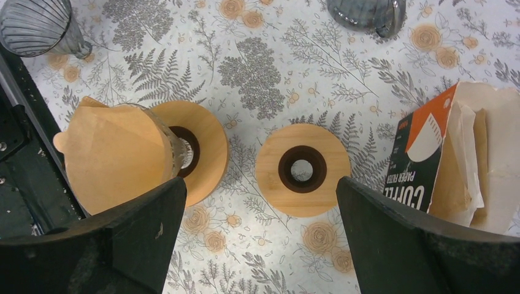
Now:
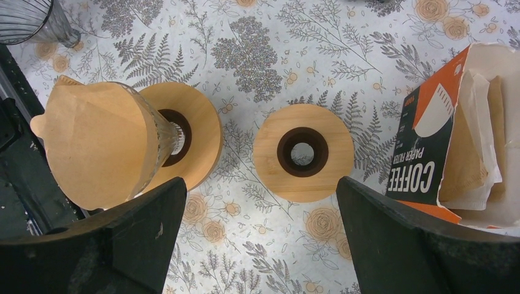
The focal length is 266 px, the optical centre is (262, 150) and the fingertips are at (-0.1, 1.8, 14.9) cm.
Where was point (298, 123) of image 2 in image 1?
[299, 141]
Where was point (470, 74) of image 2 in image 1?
[458, 105]
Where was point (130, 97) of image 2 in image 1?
[148, 119]
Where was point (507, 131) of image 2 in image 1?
[489, 161]
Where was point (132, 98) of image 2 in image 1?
[151, 120]
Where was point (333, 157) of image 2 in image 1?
[330, 175]
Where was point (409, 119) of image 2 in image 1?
[403, 142]
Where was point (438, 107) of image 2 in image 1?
[428, 135]
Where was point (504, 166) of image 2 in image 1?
[487, 193]
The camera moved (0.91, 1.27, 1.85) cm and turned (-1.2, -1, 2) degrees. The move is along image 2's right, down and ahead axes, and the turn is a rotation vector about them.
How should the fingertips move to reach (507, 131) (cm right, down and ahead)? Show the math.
Match in image 1: (489, 161)
Lens distortion: small
Corrected for the turn = (489, 161) rotated by (1.2, 1, -2) degrees = (497, 147)
Parallax in y = 147 - 131 = 16 px
Pixels from centre = 147 - 150 = -3 px
Depth = (focal length * move down - pixels from centre * move ahead) / parallax = (266 * 1.27 - (-3) * 1.85) / 16 = (337.82 - (-5.55)) / 16 = 343.37 / 16 = 21.5 cm
Right of the camera ≈ 20.1 cm
Down from the camera ≈ -1.5 cm
Offset = (right, down, depth) - fingertips = (20.1, -1.5, 21.5) - (-0.1, 1.8, 14.9) = (20.2, -3.3, 6.6) cm
Would closing now pinch that exact spot? no
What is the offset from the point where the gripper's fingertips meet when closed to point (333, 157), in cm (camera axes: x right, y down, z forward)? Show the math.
Match in image 1: (330, 175)
Lens distortion: small
Corrected for the turn = (330, 175) rotated by (1.2, 1, -2) degrees = (336, 167)
Parallax in y = 167 - 157 = 10 px
Pixels from centre = 167 - 150 = 17 px
Depth = (focal length * move down - pixels from centre * move ahead) / parallax = (266 * 1.27 - 17 * 1.85) / 10 = (337.82 - 31.45) / 10 = 306.37 / 10 = 30.6 cm
Right of the camera = (x - centre x) * depth / focal length = (333 - 262) * 30.6 / 266 = 8.2 cm
Down from the camera = (y - centre y) * depth / focal length = (157 - 150) * 30.6 / 266 = 0.8 cm
Offset = (right, down, depth) - fingertips = (8.2, 0.8, 30.6) - (-0.1, 1.8, 14.9) = (8.3, -1.0, 15.7) cm
Would closing now pinch that exact spot? no
